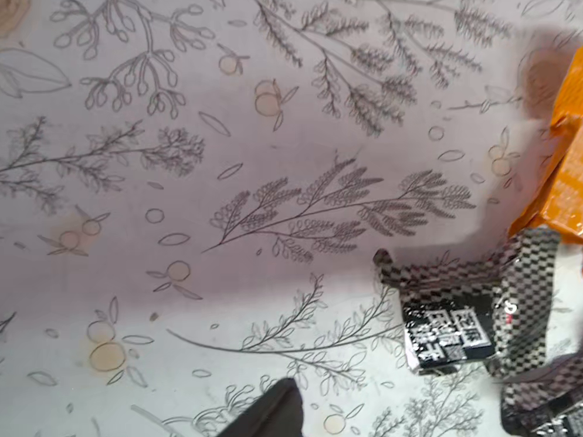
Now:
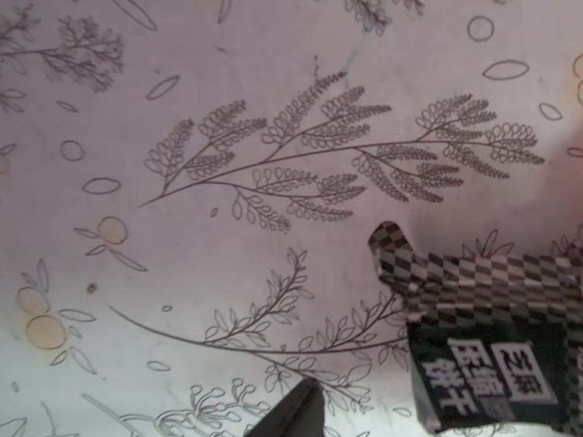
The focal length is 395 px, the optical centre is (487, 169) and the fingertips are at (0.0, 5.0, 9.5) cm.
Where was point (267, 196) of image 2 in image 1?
[298, 238]
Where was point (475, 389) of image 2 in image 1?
[442, 341]
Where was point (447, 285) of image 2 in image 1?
[422, 282]
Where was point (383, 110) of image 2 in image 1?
[378, 180]
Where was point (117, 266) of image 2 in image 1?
[177, 297]
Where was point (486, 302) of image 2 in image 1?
[447, 286]
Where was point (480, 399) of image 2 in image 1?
[445, 348]
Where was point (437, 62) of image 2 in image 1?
[411, 152]
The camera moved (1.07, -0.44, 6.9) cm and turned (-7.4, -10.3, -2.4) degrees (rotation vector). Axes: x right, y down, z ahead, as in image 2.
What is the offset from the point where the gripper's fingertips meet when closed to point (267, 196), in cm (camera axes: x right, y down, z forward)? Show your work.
Same point in image 1: (298, 238)
Lens distortion: small
Corrected for the turn = (298, 238) rotated by (7.4, 10.3, 2.4) degrees = (379, 178)
Disparity in x = 379 - 267 = 112 px
Pixels from centre = 379 - 487 = -108 px
Depth = (focal length * move right - pixels from centre * move ahead) / disparity = (395 * 1.07 - (-108) * 6.9) / 112 = (422.65 - (-745.2)) / 112 = 1167.85 / 112 = 10.4 cm
Right of the camera = (x - centre x) * depth / focal length = (267 - 487) * 10.4 / 395 = -5.8 cm
Down from the camera = (y - centre y) * depth / focal length = (196 - 169) * 10.4 / 395 = 0.7 cm
Offset = (right, down, depth) - fingertips = (-5.8, 0.7, 10.4) - (0.0, 5.0, 9.5) = (-5.8, -4.3, 0.9) cm
Would the fingertips close on that exact spot? no
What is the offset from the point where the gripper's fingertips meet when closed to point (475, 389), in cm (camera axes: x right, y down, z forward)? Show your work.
Same point in image 1: (442, 341)
Lens distortion: small
Corrected for the turn = (442, 341) rotated by (7.4, 10.3, 2.4) degrees = (508, 282)
Disparity in y = 282 - 389 = -107 px
Pixels from centre = 282 - 169 = 113 px
Depth = (focal length * move down - pixels from centre * move ahead) / disparity = (395 * (-0.44) - 113 * 6.9) / (-107) = (-173.8 - 779.7) / (-107) = -953.5 / (-107) = 8.9 cm
Right of the camera ~ -0.3 cm
Down from the camera ~ 4.6 cm
Offset = (right, down, depth) - fingertips = (-0.3, 4.6, 8.9) - (0.0, 5.0, 9.5) = (-0.3, -0.4, -0.6) cm
Would the fingertips close on that exact spot? yes
